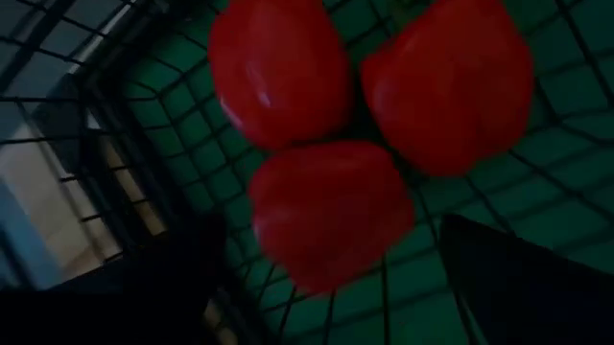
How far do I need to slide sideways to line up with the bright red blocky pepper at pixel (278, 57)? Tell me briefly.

It comes to 2.3 centimeters left.

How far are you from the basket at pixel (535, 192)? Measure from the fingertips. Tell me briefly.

Roughly 14.1 centimeters.

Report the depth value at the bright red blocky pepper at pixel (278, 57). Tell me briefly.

I'd say 13.3 centimeters.

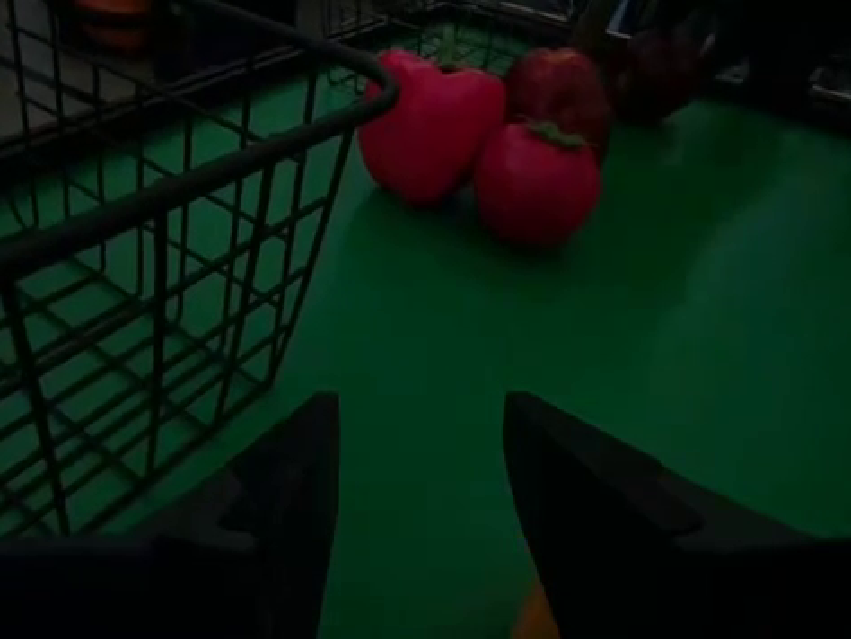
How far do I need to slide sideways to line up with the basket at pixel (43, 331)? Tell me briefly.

It comes to 14.5 centimeters left.

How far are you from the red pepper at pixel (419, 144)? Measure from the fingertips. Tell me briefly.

Roughly 22.9 centimeters.

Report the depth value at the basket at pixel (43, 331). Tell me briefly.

I'd say 23.6 centimeters.

